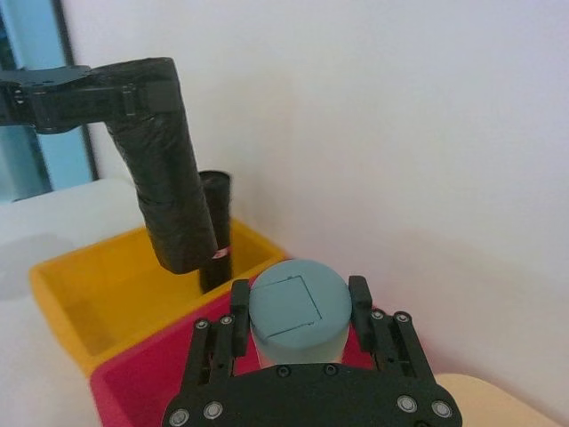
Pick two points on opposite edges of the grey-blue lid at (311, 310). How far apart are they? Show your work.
True size ~ 4.6 cm
Edges: (250, 314), (351, 309)
Size in pixels = sqrt((351 - 250)**2 + (314 - 309)**2) = 101 px
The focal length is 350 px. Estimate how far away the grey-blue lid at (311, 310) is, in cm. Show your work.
Depth = focal length * true size / size in pixels = 350 * 4.6 / 101 = 15.9 cm
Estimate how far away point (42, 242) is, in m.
0.53
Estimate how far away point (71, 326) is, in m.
0.32
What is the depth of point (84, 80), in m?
0.20
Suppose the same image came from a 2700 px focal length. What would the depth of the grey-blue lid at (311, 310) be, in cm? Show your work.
Depth = focal length * true size / size in pixels = 2700 * 4.6 / 101 = 123.0 cm
